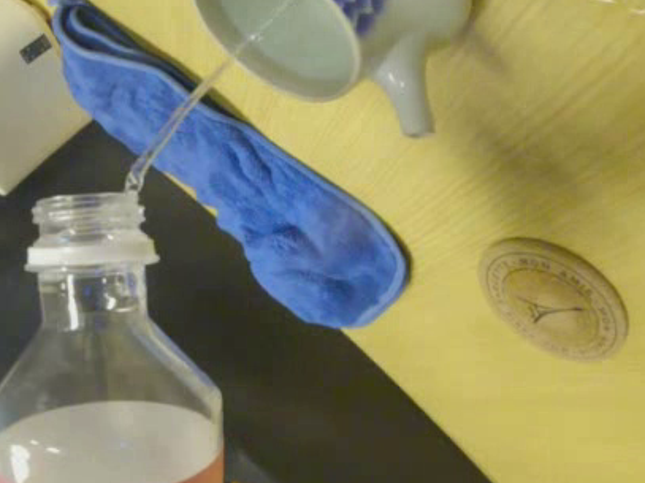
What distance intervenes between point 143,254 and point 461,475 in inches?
26.25

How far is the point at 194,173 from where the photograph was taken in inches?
16.83

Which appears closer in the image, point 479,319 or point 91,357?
point 91,357

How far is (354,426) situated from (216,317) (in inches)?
9.12

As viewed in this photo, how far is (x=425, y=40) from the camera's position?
0.155 metres

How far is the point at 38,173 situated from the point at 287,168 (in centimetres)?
38.4

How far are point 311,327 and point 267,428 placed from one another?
0.147 m

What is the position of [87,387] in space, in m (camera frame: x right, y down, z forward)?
(-0.047, 0.035, 0.092)

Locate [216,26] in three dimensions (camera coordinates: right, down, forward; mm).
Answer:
(-30, -86, 162)

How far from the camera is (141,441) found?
0.092 meters

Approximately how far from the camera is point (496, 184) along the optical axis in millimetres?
254

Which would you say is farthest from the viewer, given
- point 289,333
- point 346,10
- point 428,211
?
point 289,333

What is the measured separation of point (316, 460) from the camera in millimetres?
567

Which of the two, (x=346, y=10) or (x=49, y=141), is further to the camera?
(x=49, y=141)

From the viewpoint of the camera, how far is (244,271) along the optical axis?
616 mm

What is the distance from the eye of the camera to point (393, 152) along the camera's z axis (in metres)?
0.292

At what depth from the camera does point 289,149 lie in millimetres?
362
